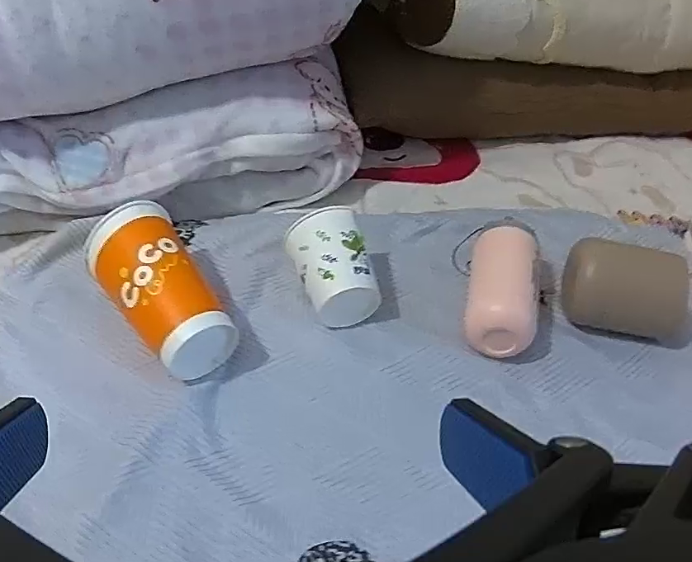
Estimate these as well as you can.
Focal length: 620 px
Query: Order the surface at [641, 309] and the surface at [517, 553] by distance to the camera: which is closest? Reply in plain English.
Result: The surface at [517, 553] is nearer.
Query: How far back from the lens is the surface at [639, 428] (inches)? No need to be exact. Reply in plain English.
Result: The depth is 17 inches.
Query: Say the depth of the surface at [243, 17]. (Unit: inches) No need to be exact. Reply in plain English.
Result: It's roughly 19 inches from the lens.
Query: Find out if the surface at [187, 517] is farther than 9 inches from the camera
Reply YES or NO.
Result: YES.
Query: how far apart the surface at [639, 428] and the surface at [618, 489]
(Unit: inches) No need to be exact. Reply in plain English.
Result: My estimate is 16 inches.
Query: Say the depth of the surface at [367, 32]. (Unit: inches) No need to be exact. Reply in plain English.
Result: It's 28 inches away.
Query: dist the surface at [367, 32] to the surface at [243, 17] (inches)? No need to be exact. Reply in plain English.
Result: I get 10 inches.
